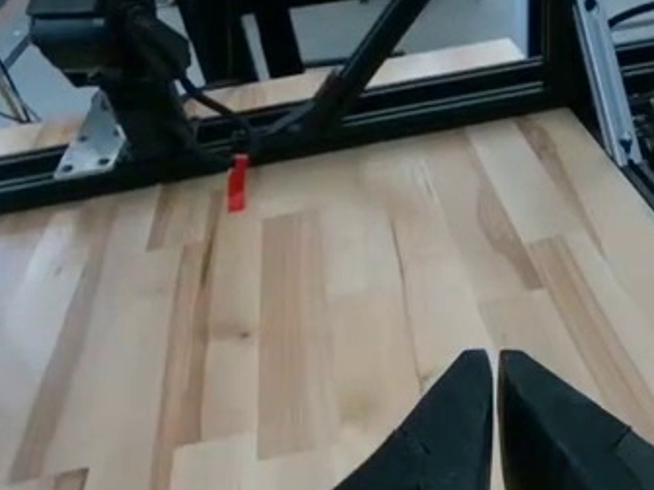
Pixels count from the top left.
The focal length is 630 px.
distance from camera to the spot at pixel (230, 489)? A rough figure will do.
32 cm
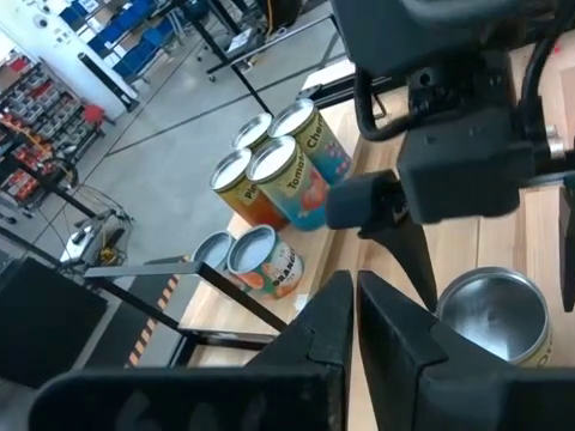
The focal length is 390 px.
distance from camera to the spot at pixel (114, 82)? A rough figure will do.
538 cm
